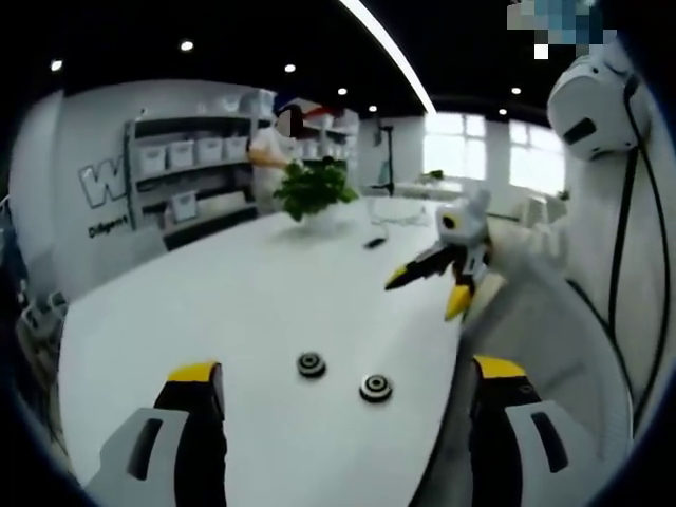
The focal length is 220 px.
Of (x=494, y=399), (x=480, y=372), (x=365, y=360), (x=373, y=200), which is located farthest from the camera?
(x=373, y=200)

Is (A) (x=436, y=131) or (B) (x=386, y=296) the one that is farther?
(A) (x=436, y=131)

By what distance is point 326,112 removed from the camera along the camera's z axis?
3.554m

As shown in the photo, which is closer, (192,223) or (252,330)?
(252,330)

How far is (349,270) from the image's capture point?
2.051ft

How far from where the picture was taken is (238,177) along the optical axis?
2722 millimetres

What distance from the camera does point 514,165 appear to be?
3570mm

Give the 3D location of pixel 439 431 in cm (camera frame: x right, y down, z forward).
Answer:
(12.4, 22.0, 20.3)

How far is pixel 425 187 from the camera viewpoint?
10.416ft

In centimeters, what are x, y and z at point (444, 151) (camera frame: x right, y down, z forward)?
(231.7, -245.6, 434.6)

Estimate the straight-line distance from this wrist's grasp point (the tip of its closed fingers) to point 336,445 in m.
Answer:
0.180

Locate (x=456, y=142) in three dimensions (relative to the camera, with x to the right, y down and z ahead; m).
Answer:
(2.586, -2.652, 4.123)

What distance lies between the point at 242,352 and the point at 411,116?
5.740 meters

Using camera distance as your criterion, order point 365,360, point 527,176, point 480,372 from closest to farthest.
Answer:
1. point 480,372
2. point 365,360
3. point 527,176

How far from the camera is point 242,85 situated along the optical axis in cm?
230.7

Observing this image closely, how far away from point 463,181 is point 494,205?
93.2 cm

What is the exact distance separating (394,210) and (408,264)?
1.120 metres

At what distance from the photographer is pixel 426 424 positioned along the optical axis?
21.2 cm

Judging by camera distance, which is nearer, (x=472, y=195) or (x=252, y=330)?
(x=472, y=195)

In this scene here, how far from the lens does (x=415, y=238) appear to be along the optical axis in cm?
87.1

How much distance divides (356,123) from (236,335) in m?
5.086

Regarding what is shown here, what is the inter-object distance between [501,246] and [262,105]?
115.96 inches

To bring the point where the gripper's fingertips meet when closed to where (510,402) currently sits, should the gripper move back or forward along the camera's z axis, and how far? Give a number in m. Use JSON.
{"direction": "back", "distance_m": 0.063}

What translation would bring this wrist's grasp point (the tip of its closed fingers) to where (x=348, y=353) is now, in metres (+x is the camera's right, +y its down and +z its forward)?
(0.005, 0.096, 0.229)

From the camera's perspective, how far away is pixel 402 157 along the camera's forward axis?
4867mm

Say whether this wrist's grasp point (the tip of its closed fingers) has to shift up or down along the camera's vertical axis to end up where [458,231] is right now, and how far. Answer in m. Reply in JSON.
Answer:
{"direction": "up", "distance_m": 0.098}

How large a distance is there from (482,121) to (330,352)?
560.7 centimetres
